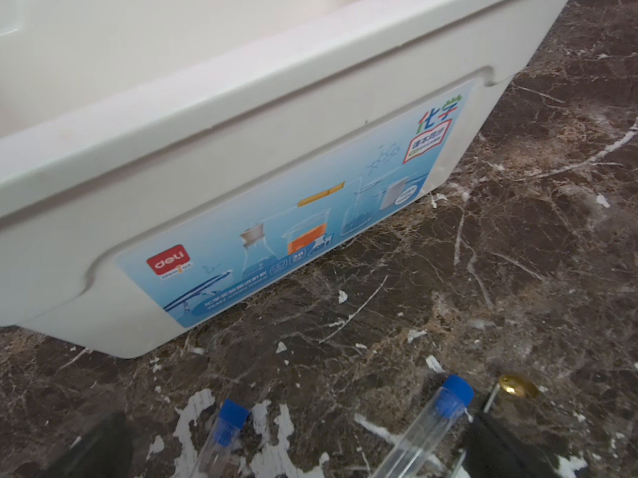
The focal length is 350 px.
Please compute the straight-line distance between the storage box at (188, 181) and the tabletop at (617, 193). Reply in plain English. About 32.7 centimeters, straight-line.
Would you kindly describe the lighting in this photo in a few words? Somewhat dim, soft lighting.
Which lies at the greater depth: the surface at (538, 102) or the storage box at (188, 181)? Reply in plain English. The surface at (538, 102) is deeper.
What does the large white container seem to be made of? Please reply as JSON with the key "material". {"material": "plastic"}
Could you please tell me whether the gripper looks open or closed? It looks open.
